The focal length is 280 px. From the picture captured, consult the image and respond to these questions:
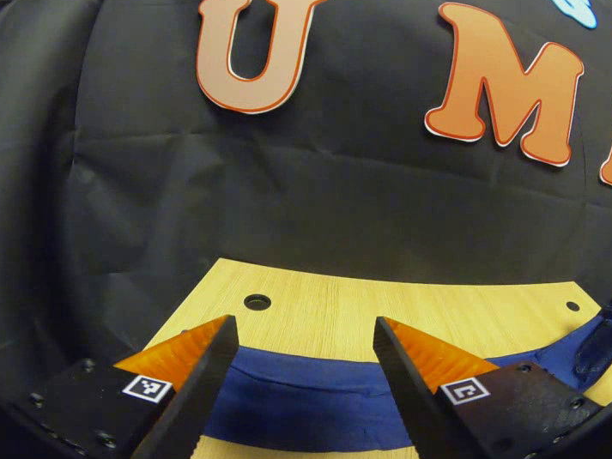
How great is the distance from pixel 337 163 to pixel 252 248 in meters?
0.296

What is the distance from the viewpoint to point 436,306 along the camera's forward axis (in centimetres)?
57.5

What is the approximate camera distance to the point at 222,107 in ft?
1.460

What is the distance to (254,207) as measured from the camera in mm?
564

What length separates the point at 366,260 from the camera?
611 millimetres

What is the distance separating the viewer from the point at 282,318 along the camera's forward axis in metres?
0.515

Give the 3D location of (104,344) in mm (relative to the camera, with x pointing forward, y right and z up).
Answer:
(583, -593, -404)

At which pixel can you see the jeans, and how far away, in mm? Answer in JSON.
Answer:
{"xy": [308, 405], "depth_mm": 318}

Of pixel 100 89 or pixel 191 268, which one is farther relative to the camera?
pixel 191 268

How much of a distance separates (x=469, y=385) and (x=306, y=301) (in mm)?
514

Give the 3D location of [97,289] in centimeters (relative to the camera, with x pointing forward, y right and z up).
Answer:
(56.9, -55.9, -19.8)

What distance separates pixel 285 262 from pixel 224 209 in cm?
19.9

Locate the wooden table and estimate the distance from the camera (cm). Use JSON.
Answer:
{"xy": [317, 303], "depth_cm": 56.6}

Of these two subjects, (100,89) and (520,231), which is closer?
(100,89)

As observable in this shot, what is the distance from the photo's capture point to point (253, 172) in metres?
0.519

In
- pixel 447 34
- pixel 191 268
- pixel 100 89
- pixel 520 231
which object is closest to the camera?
pixel 447 34

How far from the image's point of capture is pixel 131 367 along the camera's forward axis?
3.34 inches

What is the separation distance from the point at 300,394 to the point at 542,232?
2.242ft

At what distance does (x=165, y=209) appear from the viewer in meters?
0.583
